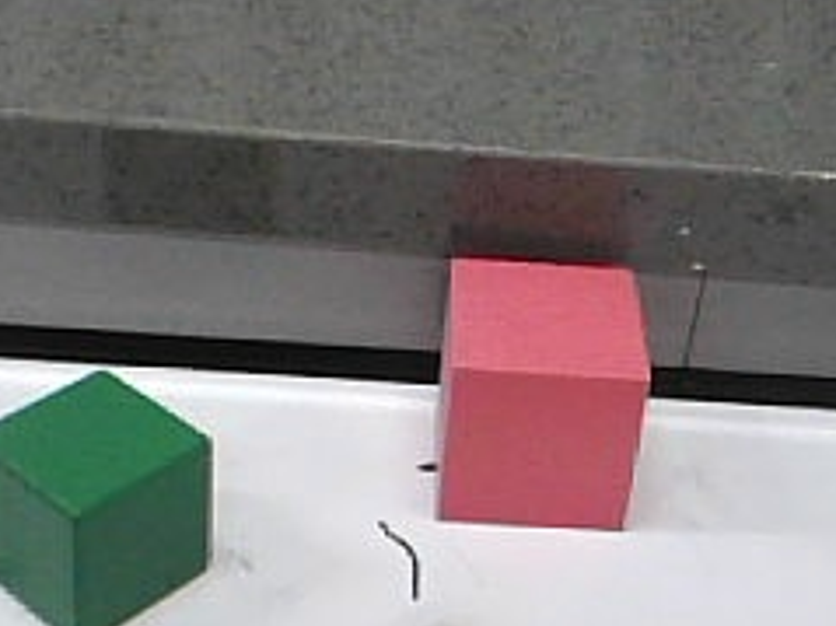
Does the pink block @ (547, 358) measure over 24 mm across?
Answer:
Yes
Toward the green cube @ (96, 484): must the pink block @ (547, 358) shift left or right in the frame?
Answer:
left
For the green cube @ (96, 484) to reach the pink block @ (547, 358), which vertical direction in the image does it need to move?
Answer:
up
